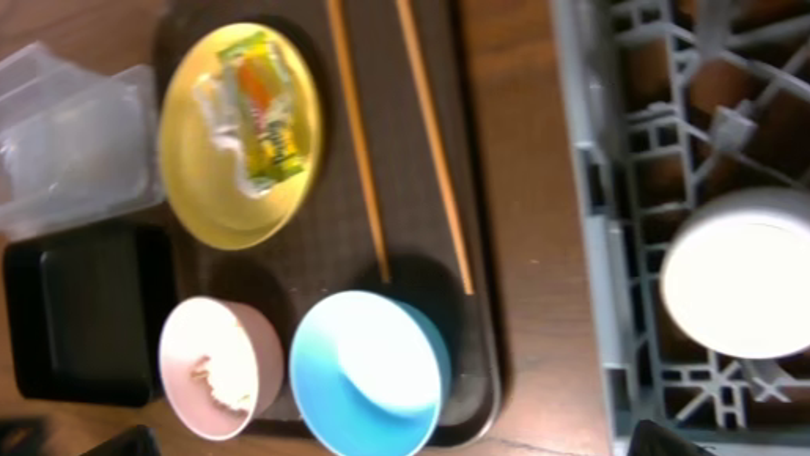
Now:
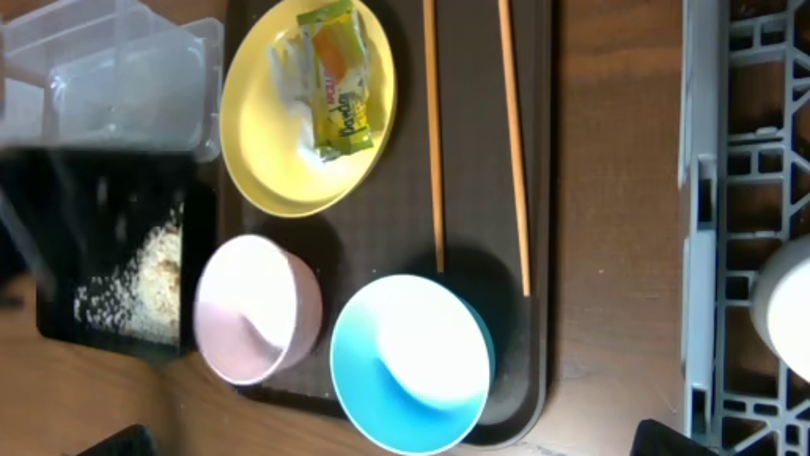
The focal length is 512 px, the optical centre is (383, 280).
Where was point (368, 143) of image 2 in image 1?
[299, 168]
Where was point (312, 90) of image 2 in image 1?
[240, 123]
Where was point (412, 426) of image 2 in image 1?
[380, 437]
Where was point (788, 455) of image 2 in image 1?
[727, 416]
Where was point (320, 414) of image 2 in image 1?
[295, 437]
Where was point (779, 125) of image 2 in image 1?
[667, 99]
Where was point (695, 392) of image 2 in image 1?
[612, 371]
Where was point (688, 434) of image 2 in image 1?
[610, 413]
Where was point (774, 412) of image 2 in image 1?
[707, 377]
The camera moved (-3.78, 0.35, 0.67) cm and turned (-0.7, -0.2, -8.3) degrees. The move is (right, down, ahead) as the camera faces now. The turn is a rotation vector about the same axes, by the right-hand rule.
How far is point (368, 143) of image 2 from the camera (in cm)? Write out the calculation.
In image 1: (299, 168)
Lens distortion: small
With the camera's turn undone = (299, 168) rotated by (0.7, 0.2, 8.3) degrees = (318, 151)
Shift in x = 318 - 368 = -50 px
Pixels from centre = 318 - 383 = -65 px
Depth = (focal length · move right - pixels from centre · move ahead) / shift = (512 · (-3.78) - (-65) · 0.67) / (-50) = (-1935.36 - (-43.55)) / (-50) = -1891.81 / (-50) = 37.8 cm
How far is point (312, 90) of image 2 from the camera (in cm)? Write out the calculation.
In image 1: (240, 123)
Lens distortion: small
With the camera's turn undone = (240, 123) rotated by (0.7, 0.2, 8.3) degrees = (266, 97)
Shift in x = 266 - 312 = -46 px
Pixels from centre = 266 - 383 = -117 px
Depth = (focal length · move right - pixels from centre · move ahead) / shift = (512 · (-3.78) - (-117) · 0.67) / (-46) = (-1935.36 - (-78.39)) / (-46) = -1856.97 / (-46) = 40.4 cm
